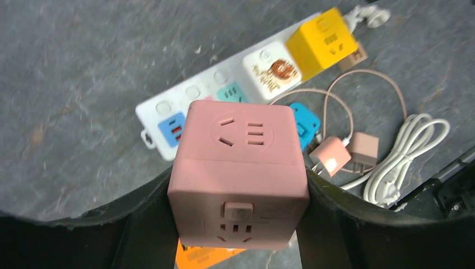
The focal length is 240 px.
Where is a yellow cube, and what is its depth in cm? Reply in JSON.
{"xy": [320, 43], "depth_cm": 28.4}
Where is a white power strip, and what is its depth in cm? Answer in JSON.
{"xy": [257, 74], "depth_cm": 26.6}
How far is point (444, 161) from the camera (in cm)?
41.3
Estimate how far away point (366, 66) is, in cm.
40.0
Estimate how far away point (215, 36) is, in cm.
35.3
